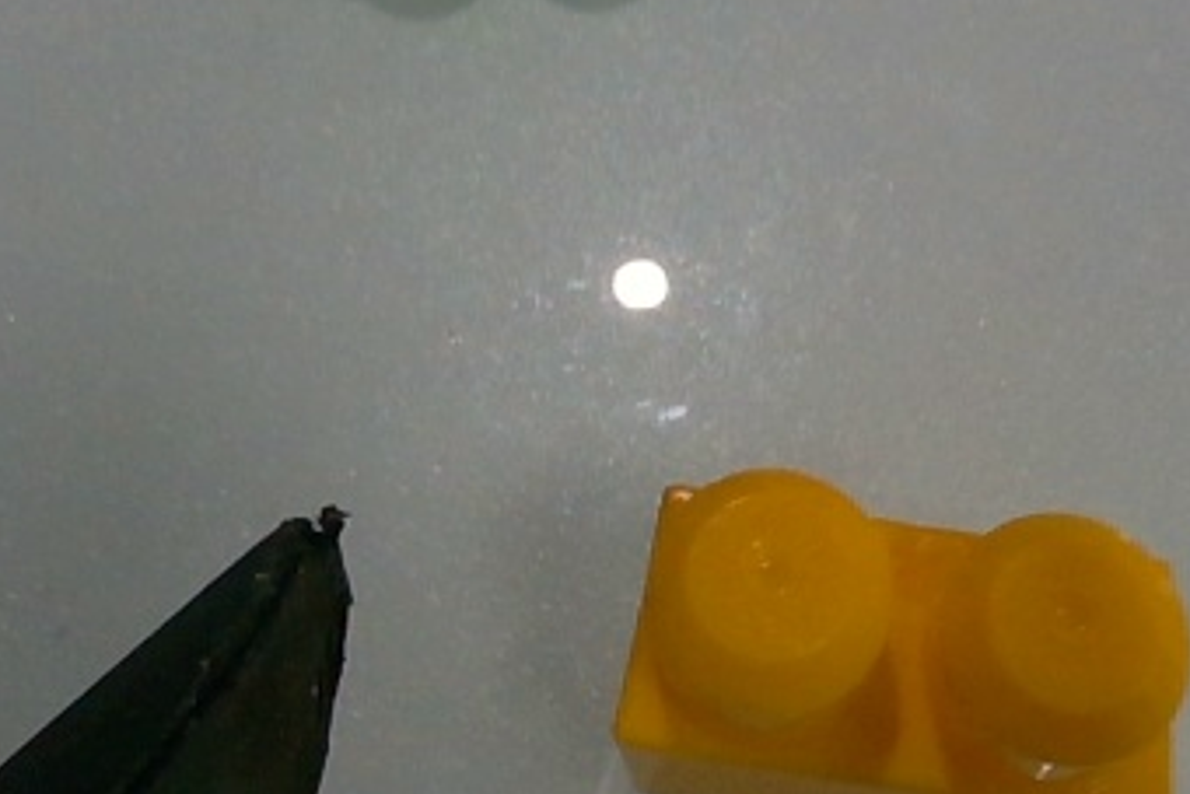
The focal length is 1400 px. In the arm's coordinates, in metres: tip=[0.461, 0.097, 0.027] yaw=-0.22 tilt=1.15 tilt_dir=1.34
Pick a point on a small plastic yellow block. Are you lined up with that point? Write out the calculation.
Small plastic yellow block: at (901, 666)
Where the gripper would land if lowered vertically: (814, 707)
Gap right in the image ≈ 0.011 m
Gap up in the image ≈ 0.007 m
Image right, in the arm's axes = (cos(yaw), sin(yaw)) = (cos(-0.22), sin(-0.22)) = (0.976, -0.218)
Image up, in the arm's axes = (-sin(yaw), cos(yaw)) = (0.218, 0.976)
Move = gap right × image right + gap up × image up = 0.011 × (0.976, -0.218) + 0.007 × (0.218, 0.976) = (0.012, 0.004) m
Goal = tip + move = (0.461, 0.097) + (0.012, 0.004) = (0.473, 0.101) m
Length of the move = √(0.012² + 0.004²) = 0.013 m
Lined up (within 0.02 m)? 0.013 < 0.02, so yes
